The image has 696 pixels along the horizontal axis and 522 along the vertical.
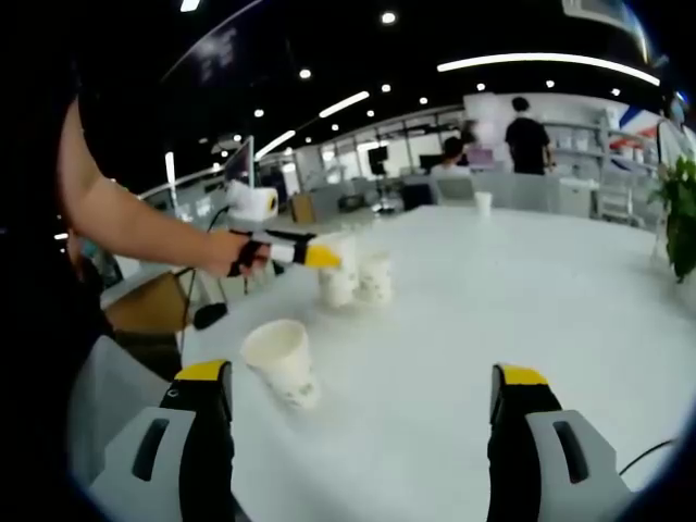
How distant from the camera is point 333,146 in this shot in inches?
215.62

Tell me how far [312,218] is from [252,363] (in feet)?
17.385

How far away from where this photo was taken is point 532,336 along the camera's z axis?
24.5cm

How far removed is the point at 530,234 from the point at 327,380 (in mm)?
692

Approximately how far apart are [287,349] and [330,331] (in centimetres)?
12.7

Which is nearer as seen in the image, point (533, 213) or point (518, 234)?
point (518, 234)

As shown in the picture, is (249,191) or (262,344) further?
(249,191)

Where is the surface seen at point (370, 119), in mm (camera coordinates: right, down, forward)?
(279, -3862, 5253)

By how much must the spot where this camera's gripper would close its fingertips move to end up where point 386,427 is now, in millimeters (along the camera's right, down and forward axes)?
(16, 112, 64)

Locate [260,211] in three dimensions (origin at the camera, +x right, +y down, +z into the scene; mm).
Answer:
(-144, -77, 307)

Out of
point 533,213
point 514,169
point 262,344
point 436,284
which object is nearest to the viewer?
point 262,344

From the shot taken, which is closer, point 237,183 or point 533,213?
point 237,183

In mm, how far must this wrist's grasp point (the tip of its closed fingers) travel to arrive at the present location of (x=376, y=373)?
161

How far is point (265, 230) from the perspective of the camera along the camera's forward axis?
1.123 ft

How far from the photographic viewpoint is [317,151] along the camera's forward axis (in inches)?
215.51

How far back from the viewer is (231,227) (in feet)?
1.014

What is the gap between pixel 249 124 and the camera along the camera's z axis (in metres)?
3.886

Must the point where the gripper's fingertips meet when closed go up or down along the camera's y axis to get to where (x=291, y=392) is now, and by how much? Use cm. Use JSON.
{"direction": "down", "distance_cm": 7.9}

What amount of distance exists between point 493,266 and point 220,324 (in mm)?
621

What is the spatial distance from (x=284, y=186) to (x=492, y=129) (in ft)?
15.978

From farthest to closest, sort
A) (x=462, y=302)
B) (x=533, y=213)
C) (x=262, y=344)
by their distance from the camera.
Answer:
(x=533, y=213) > (x=462, y=302) > (x=262, y=344)

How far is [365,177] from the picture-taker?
18.942 ft

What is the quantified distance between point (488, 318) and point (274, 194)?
1.261 ft

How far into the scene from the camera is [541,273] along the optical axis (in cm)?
37.4

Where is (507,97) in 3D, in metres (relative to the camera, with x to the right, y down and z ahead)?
(2.951, -3.346, 2.967)

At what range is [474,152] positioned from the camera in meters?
2.492

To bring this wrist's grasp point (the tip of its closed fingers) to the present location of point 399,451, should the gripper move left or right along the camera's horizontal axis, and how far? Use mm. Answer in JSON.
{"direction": "right", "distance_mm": 26}
